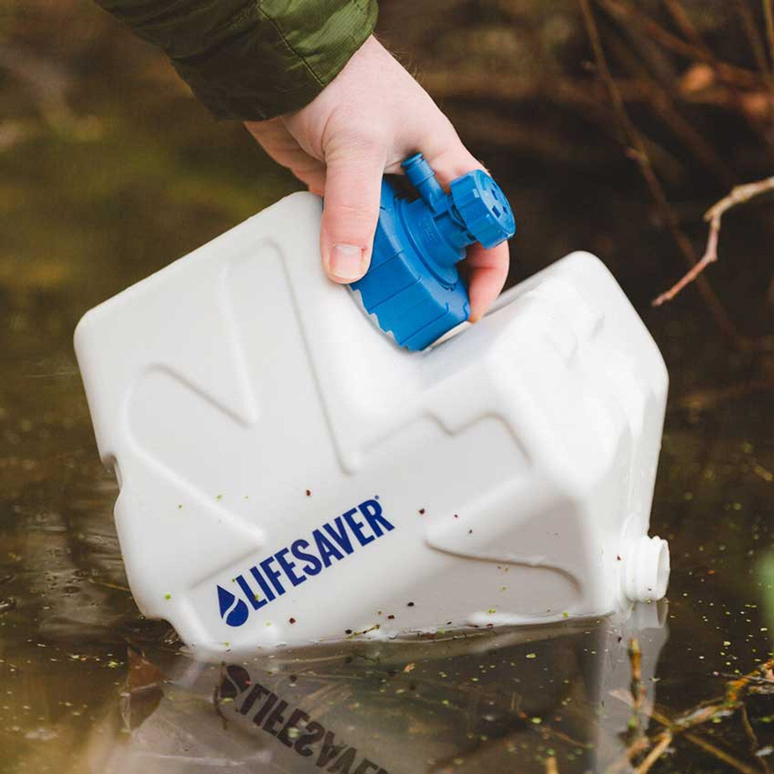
The portable water filter has a width of 24.8cm.
